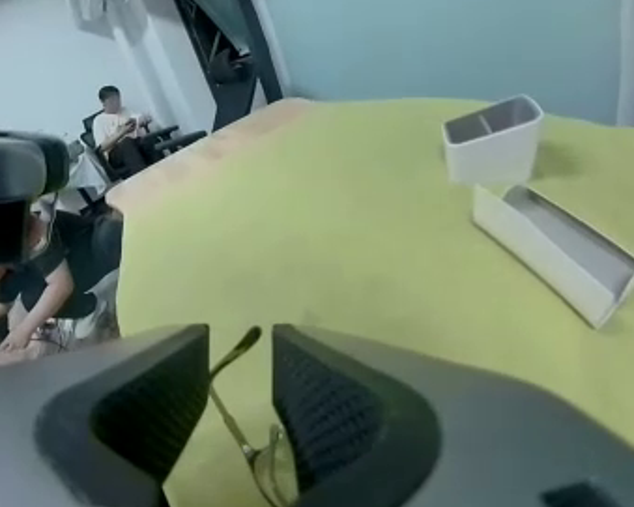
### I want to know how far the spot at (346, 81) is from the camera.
118.6 cm

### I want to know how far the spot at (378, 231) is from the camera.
34.9 cm

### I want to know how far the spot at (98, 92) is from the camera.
189.6 cm

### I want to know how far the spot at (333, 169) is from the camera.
48.6 cm

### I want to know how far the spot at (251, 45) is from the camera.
127.8 cm

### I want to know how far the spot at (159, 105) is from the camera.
217.6 cm

